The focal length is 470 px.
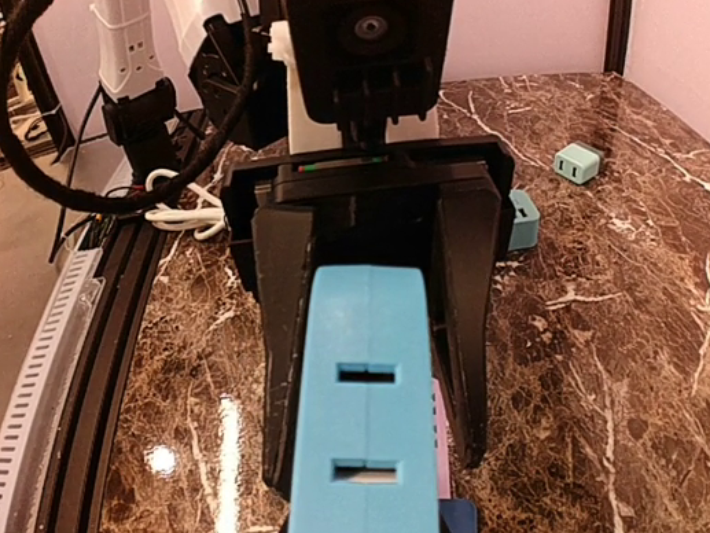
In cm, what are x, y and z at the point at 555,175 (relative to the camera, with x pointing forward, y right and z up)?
(47.9, 22.0, 10.0)

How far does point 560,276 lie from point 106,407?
388mm

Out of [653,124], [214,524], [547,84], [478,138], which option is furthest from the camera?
[547,84]

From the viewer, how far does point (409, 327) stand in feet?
0.212

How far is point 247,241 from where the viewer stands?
148 mm

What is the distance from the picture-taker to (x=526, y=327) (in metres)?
0.338

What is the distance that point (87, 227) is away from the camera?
0.523 metres

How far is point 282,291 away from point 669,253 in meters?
0.399

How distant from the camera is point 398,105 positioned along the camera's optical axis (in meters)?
0.120

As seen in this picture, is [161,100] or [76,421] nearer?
[76,421]

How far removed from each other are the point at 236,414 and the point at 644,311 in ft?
1.067

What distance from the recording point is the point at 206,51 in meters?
0.242

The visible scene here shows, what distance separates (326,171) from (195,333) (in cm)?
27.2

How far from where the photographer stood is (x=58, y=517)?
0.844ft

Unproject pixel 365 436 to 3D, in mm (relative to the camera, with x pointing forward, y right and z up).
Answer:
(53, 1, -20)

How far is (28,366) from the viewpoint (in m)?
0.363

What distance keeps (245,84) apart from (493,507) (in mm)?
272

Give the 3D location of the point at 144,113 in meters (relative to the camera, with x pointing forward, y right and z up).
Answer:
(0.486, -0.242, 0.176)

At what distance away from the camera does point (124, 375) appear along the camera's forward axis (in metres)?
0.349

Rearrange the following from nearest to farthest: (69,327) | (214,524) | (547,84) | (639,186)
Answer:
(214,524), (69,327), (639,186), (547,84)

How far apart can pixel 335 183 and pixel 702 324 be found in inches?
13.42

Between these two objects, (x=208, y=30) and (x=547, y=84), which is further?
(x=547, y=84)

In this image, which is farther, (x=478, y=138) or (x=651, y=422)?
(x=651, y=422)
